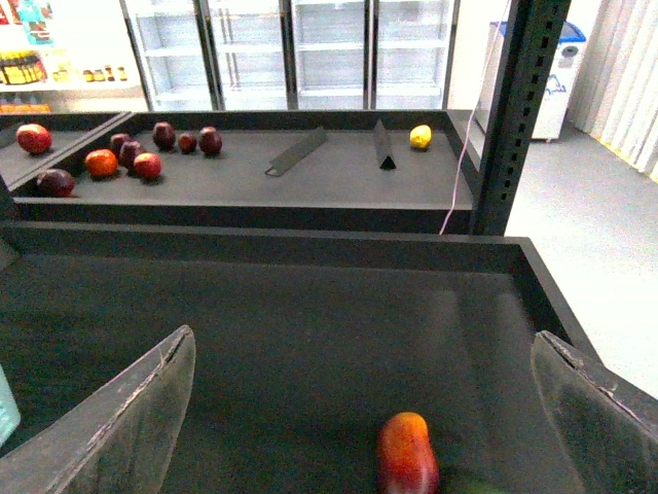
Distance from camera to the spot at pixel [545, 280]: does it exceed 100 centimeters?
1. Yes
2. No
2
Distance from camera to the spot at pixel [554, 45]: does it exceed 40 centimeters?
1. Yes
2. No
1
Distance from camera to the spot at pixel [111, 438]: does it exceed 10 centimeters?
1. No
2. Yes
1
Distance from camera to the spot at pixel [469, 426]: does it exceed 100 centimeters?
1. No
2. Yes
1
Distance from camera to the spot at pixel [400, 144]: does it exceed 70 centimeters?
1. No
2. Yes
2
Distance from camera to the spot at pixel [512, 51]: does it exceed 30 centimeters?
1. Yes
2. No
1
